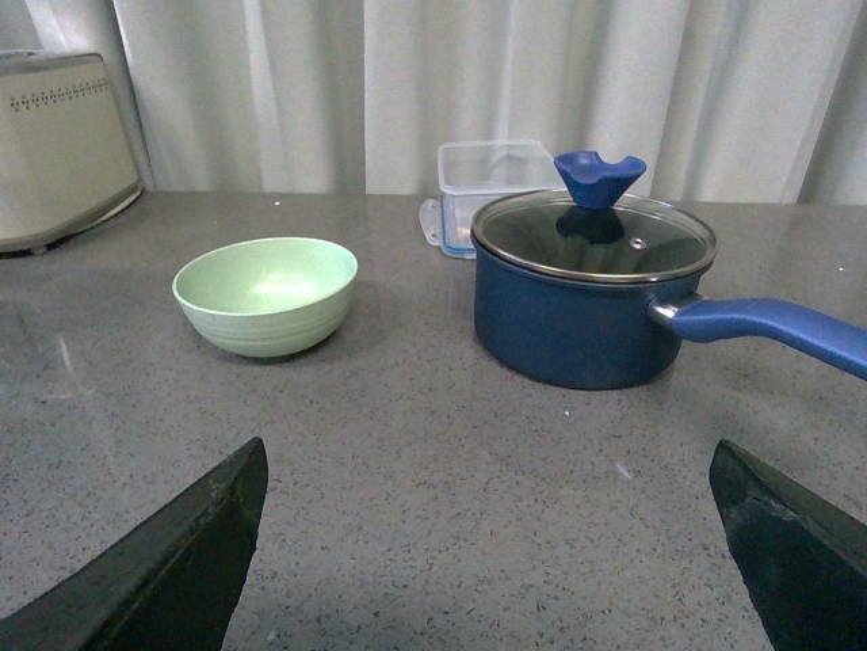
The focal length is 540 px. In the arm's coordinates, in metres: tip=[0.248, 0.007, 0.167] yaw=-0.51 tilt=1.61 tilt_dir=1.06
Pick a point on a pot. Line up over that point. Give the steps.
Pot: pixel (625, 305)
Where the gripper would land: below the image
Offset right in the image ≈ 0.105 m
Offset up in the image ≈ 0.222 m
Image right, in the arm's axes = (cos(yaw), sin(yaw)) = (cos(-0.51), sin(-0.51)) = (0.873, -0.488)
Image up, in the arm's axes = (-sin(yaw), cos(yaw)) = (0.488, 0.873)
Move = offset right * image right + offset up * image up = 0.105 * (0.873, -0.488) + 0.222 * (0.488, 0.873) = (0.200, 0.143) m
Target = tip + move = (0.248, 0.007) + (0.200, 0.143) = (0.448, 0.150) m
Length of the move = sqrt(0.200^2 + 0.143^2) = 0.246 m
Already lined up (within 0.02 m)? 0.246 >= 0.02, so no
